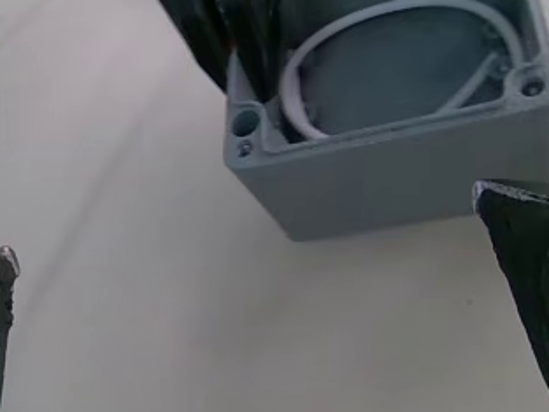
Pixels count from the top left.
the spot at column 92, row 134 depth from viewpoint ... 23.0 centimetres.
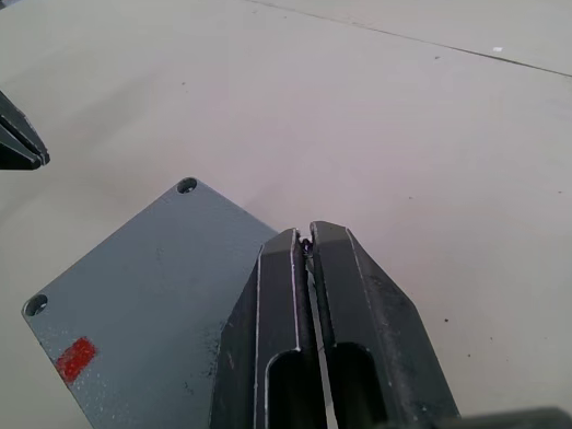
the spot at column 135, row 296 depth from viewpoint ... 11.1 centimetres.
